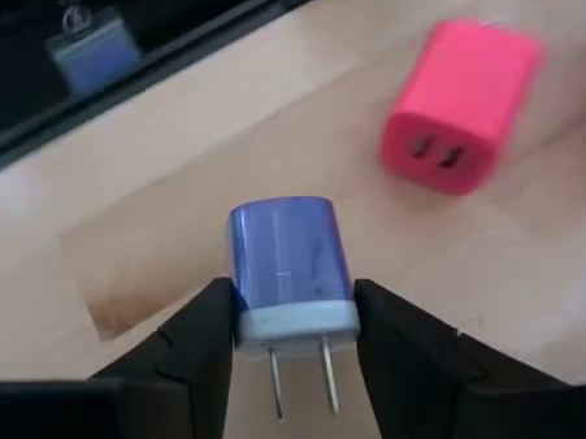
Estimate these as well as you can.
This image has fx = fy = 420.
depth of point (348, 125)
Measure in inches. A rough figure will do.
approximately 6 inches
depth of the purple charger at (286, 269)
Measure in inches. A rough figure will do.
approximately 4 inches
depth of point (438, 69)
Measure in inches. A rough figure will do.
approximately 5 inches
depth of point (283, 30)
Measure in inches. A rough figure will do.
approximately 7 inches
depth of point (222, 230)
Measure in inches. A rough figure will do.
approximately 6 inches
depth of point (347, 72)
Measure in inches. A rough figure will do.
approximately 7 inches
